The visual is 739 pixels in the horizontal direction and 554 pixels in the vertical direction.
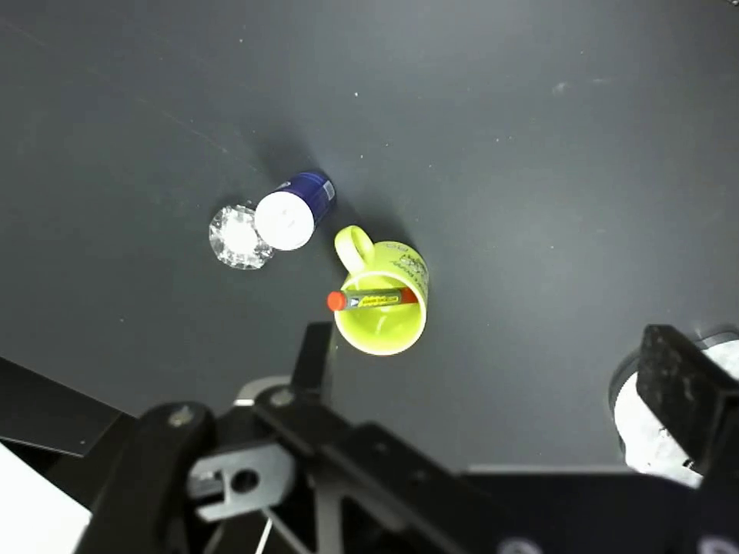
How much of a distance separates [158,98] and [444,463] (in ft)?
1.74

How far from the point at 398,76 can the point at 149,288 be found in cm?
36.8

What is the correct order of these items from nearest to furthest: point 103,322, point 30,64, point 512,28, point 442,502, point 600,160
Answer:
1. point 442,502
2. point 512,28
3. point 600,160
4. point 30,64
5. point 103,322

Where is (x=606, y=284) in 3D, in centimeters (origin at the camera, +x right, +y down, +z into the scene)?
(25.1, 0.8, 59.0)

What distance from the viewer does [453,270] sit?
0.60 m

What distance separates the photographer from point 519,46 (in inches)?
20.29

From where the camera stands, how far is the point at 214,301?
655 mm

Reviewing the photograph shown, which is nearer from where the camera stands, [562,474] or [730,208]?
[562,474]

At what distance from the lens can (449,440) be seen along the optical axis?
2.257 feet

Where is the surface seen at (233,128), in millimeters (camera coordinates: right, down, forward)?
(-138, -150, 578)

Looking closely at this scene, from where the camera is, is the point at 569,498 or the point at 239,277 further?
the point at 239,277

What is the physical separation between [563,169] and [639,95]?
92 mm

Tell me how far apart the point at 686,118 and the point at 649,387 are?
463 mm

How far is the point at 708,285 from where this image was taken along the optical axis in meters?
0.58

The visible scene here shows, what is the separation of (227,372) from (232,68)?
34.9 cm

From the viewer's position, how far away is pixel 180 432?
0.10 meters

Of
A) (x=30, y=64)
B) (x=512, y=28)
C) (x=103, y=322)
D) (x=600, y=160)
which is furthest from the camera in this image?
(x=103, y=322)

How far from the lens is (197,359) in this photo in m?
0.69

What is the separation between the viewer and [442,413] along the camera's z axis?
67.5 centimetres

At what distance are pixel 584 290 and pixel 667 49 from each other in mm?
241

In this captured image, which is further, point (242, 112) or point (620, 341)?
point (620, 341)

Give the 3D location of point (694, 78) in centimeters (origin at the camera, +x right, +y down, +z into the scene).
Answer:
(29.6, -18.0, 50.7)

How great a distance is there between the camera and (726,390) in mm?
123
